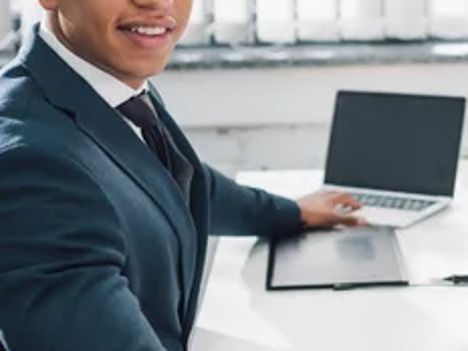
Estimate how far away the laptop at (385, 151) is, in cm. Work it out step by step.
Edges: (325, 160), (459, 160)
Physical size ≈ 25.8 cm
Apparent size = 459 - 325 = 134 px
Focal length ≈ 1080 px
Depth = focal length * physical size / apparent size = 1080 * 25.8 / 134 = 207.9 cm
